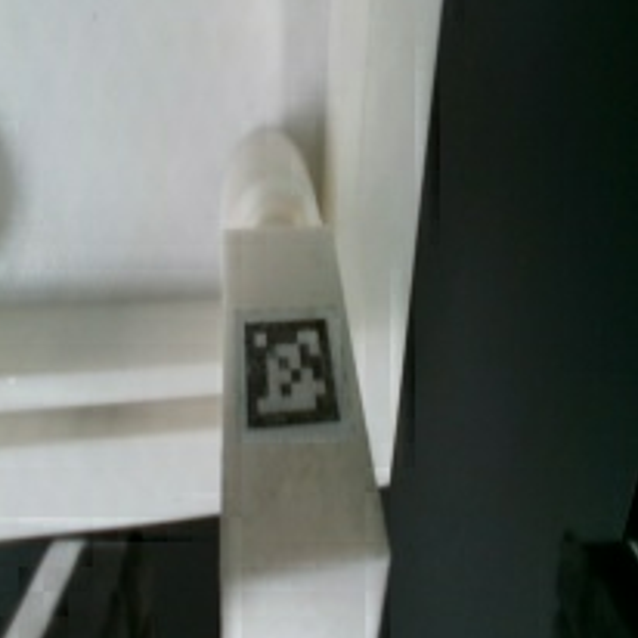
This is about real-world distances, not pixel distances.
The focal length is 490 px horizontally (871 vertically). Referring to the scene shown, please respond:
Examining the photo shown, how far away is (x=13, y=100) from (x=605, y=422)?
252 mm

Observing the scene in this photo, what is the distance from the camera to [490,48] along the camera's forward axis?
0.172m

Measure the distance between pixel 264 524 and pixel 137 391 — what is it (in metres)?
0.080

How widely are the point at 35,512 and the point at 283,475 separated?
4.22 inches

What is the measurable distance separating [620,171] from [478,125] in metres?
0.065

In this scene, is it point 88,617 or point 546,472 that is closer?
point 88,617

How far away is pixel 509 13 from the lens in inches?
6.68

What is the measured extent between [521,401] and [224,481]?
0.167 m

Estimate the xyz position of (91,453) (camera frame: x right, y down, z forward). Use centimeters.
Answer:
(-7.2, 2.4, 15.6)

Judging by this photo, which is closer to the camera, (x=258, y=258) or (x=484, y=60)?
(x=258, y=258)

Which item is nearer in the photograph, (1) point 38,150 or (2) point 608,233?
(1) point 38,150

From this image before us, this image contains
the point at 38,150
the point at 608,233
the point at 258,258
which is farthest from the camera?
the point at 608,233

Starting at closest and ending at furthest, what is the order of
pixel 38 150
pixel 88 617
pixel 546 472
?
pixel 88 617
pixel 38 150
pixel 546 472

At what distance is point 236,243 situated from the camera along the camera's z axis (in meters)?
0.129

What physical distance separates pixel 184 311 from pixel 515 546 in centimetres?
17.5

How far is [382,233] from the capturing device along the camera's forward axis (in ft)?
0.505

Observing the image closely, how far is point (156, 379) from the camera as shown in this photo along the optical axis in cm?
15.4

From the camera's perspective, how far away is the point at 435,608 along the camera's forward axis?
24.6cm

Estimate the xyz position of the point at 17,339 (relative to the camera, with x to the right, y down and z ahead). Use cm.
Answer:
(-9.6, 0.4, 15.7)

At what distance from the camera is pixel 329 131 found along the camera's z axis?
6.30 inches

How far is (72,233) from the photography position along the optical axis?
0.163m

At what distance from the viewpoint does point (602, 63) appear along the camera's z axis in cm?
18.1

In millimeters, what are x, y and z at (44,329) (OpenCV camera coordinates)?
(-89, 2, 161)
